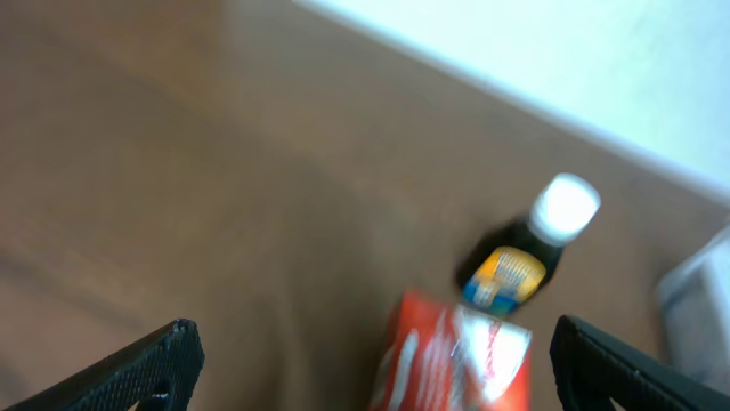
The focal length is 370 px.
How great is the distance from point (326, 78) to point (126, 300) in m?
0.333

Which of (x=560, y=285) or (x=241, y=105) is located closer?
(x=560, y=285)

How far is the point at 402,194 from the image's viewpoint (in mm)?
346

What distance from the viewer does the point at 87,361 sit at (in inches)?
7.63

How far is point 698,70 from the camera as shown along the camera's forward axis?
46.2cm

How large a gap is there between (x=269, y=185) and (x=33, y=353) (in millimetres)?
178

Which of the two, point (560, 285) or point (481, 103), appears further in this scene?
point (481, 103)

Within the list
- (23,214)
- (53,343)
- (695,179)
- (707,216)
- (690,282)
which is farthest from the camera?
(695,179)

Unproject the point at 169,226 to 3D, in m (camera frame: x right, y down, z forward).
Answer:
(-0.140, 0.014, 0.260)

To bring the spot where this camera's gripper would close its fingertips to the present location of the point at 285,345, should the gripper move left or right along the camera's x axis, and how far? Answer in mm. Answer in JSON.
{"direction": "left", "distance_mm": 50}

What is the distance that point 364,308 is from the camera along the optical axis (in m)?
0.256

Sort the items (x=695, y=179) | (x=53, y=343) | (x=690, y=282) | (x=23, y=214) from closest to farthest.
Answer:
1. (x=53, y=343)
2. (x=23, y=214)
3. (x=690, y=282)
4. (x=695, y=179)

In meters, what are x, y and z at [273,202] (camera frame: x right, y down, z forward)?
(-0.077, -0.003, 0.299)

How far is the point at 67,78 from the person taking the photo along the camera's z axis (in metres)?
0.335

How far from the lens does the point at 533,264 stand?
0.234 metres

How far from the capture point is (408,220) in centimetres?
32.6

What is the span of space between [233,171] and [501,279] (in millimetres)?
227

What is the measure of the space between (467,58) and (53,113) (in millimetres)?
516

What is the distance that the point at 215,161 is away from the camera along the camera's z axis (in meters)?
0.314

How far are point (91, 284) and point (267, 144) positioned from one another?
178 millimetres

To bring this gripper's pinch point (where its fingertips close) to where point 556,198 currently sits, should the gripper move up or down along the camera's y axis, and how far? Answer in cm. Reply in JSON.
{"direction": "up", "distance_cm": 3.8}

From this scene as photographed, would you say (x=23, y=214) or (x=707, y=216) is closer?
(x=23, y=214)

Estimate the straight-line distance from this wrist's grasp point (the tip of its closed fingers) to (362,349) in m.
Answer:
0.153

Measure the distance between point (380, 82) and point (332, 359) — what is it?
36.3 centimetres

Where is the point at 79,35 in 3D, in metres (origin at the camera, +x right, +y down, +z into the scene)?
(-0.302, -0.178, 0.383)

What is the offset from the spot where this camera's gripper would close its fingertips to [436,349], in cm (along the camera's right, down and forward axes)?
(4.0, 4.9, 11.7)

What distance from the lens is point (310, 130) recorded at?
37.6 cm
